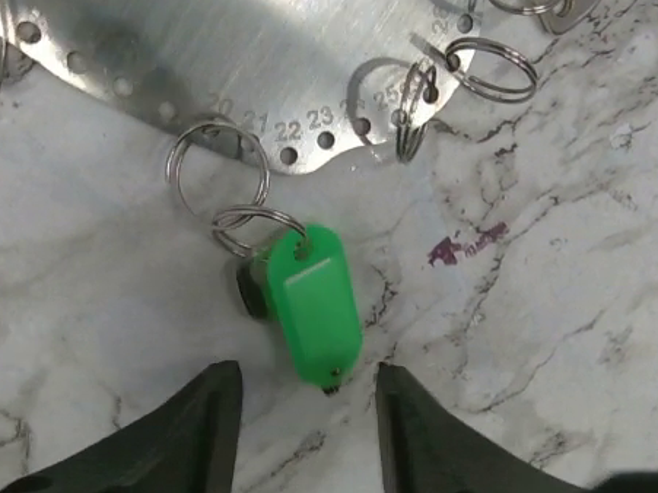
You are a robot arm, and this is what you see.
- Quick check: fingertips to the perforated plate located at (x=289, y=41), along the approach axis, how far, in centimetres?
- 4.5 centimetres
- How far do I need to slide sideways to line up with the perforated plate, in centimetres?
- left by 0.3 centimetres
